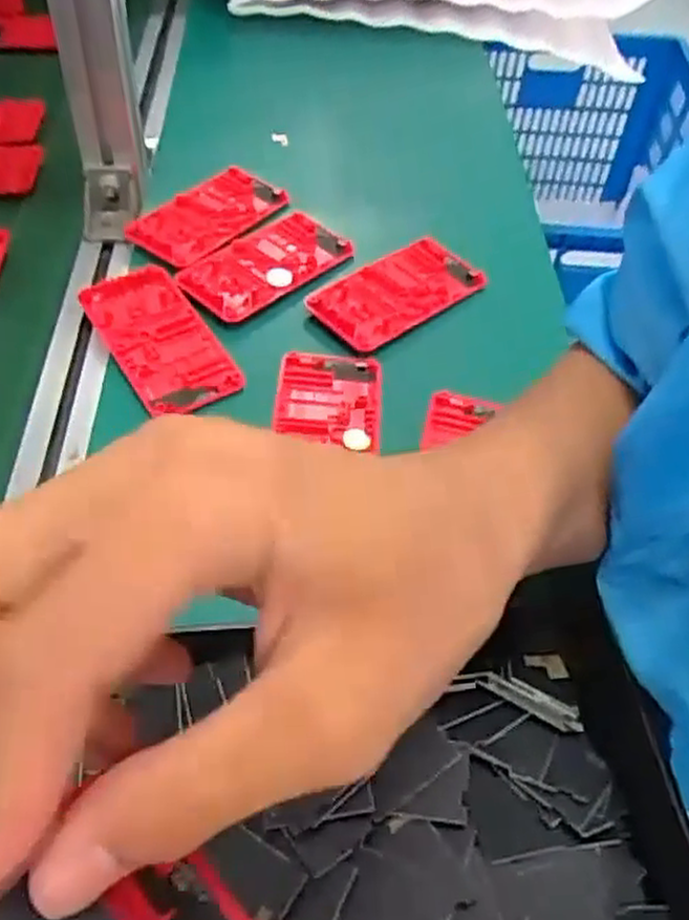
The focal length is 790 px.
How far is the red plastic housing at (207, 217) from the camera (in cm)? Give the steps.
Opposite edges: (146, 251), (267, 182)
True span ~ 10.3 cm
Span in pixels = sqrt((267 - 146)**2 + (251 - 182)**2) = 139 px
Depth = focal length * true span / span in pixels = 790 * 10.3 / 139 = 58.5 cm
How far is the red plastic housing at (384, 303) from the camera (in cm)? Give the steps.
Opposite edges: (328, 330), (457, 256)
True span ~ 10.0 cm
Span in pixels = sqrt((457 - 328)**2 + (330 - 256)**2) = 149 px
Depth = focal length * true span / span in pixels = 790 * 10.0 / 149 = 53.0 cm
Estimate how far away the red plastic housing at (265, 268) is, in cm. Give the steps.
Opposite edges: (199, 304), (329, 228)
True span ~ 10.4 cm
Span in pixels = sqrt((329 - 199)**2 + (304 - 228)**2) = 151 px
Depth = focal length * true span / span in pixels = 790 * 10.4 / 151 = 54.4 cm
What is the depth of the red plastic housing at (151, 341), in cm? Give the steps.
Opposite edges: (118, 275), (203, 407)
True span ~ 9.9 cm
Span in pixels = sqrt((203 - 118)**2 + (407 - 275)**2) = 157 px
Depth = focal length * true span / span in pixels = 790 * 9.9 / 157 = 49.8 cm
